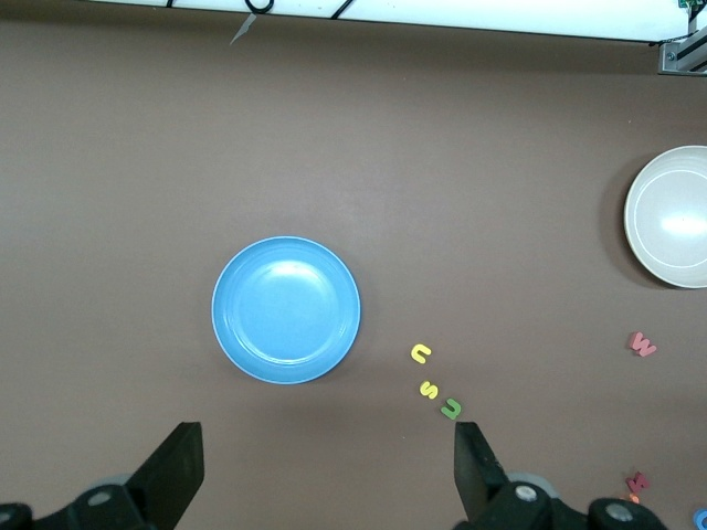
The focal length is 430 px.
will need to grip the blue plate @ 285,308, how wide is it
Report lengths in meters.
Somewhere near 0.199 m.
